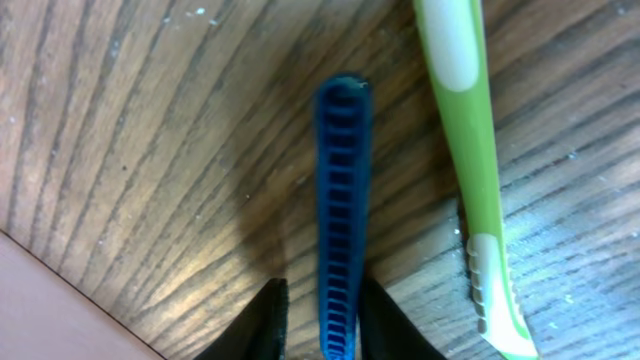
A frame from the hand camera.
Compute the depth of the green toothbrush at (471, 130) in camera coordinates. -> roughly 6.3 centimetres
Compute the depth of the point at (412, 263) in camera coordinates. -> roughly 8.8 centimetres
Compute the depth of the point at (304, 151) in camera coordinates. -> roughly 8.1 centimetres
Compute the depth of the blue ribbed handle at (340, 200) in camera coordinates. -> roughly 7.3 centimetres
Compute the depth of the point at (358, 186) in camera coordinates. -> roughly 7.1 centimetres
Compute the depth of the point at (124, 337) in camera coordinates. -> roughly 13.4 centimetres
